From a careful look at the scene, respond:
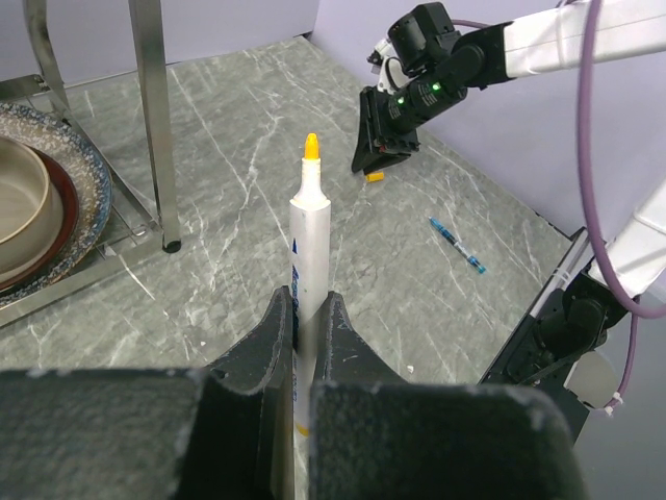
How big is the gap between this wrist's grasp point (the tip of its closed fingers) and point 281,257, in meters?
0.393

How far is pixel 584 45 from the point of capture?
36.6 centimetres

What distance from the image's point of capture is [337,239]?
0.582 metres

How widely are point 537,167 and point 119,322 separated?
723 millimetres

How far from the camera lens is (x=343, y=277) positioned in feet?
1.790

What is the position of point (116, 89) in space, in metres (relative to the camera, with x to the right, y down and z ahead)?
(-0.345, -0.261, 0.645)

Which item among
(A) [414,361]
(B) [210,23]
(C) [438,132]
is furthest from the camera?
(C) [438,132]

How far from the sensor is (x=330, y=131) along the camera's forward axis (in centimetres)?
72.3

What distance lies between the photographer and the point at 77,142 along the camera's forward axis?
0.491 meters

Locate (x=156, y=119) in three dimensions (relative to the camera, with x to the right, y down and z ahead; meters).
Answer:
(-0.153, -0.117, 0.355)

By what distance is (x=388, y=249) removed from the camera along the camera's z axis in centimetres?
59.5

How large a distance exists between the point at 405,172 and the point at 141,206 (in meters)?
0.427

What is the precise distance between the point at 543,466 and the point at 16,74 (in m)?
0.768

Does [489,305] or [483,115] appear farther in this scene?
[483,115]

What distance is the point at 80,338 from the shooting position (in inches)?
16.38

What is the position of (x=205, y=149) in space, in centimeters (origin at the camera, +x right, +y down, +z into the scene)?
(-19.2, -15.7, 61.8)

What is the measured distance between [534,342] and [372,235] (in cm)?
26.7

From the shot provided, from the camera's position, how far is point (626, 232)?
1.366 ft

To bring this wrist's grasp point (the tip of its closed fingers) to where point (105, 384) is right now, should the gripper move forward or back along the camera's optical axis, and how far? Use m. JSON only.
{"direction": "back", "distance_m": 0.115}

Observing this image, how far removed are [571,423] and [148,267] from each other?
55.2 cm

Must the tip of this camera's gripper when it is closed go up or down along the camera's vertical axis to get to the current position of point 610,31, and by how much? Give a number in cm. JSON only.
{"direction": "up", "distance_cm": 21.2}

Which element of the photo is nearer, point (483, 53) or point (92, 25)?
point (483, 53)

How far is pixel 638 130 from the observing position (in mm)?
619

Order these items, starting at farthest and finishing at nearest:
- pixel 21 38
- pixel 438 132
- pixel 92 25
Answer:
pixel 438 132, pixel 92 25, pixel 21 38

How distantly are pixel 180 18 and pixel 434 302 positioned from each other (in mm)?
621

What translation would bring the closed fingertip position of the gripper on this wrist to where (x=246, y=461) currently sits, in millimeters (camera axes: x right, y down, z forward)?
(-6, 12, -93)

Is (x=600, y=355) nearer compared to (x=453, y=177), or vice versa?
(x=600, y=355)
